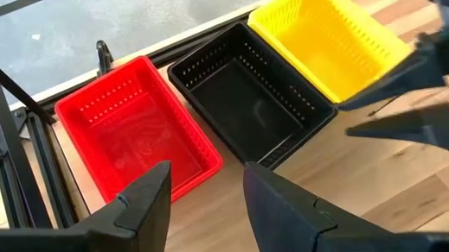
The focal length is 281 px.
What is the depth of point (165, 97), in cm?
33.1
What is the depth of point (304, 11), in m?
0.385
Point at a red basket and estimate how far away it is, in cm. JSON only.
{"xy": [135, 130], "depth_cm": 35.8}
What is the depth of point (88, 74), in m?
0.432
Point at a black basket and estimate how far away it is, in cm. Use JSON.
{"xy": [251, 91], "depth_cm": 38.3}
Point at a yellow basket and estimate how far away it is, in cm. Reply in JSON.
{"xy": [330, 36], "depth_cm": 38.1}
